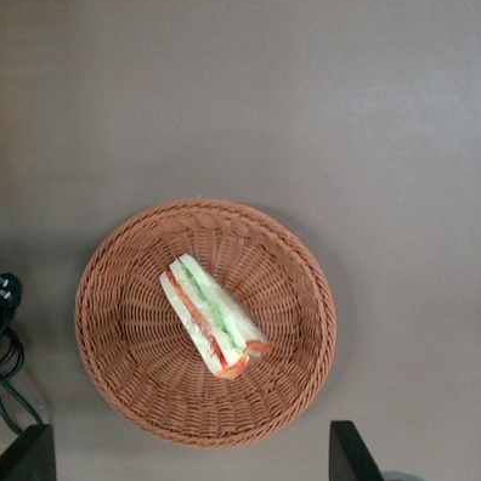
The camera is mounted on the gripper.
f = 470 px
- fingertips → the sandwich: 300 millimetres
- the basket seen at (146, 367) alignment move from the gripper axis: 119 millimetres left and 137 millimetres down
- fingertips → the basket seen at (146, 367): 446 millimetres
